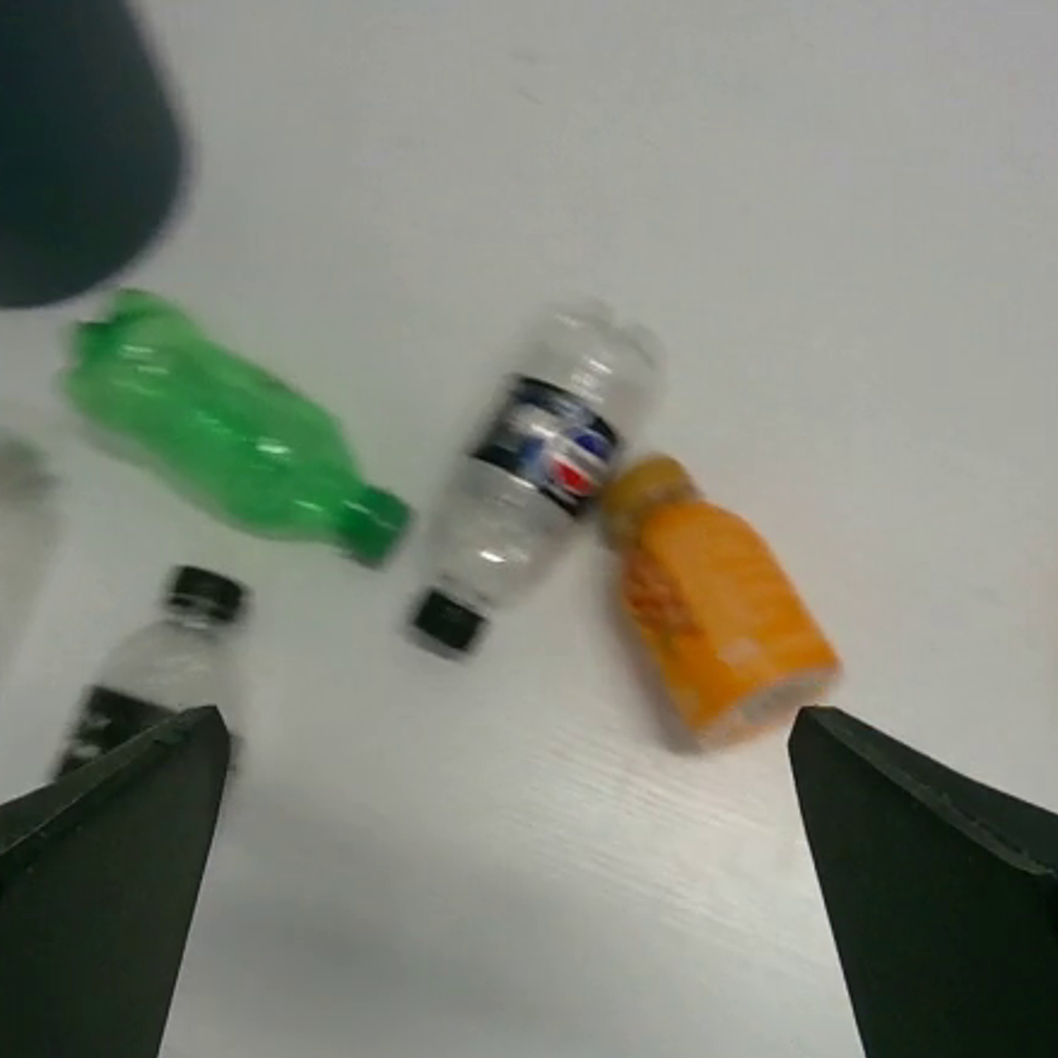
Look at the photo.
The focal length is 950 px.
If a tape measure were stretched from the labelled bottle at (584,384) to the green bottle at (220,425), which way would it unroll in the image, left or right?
left
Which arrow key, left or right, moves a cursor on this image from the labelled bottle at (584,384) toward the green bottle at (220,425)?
left
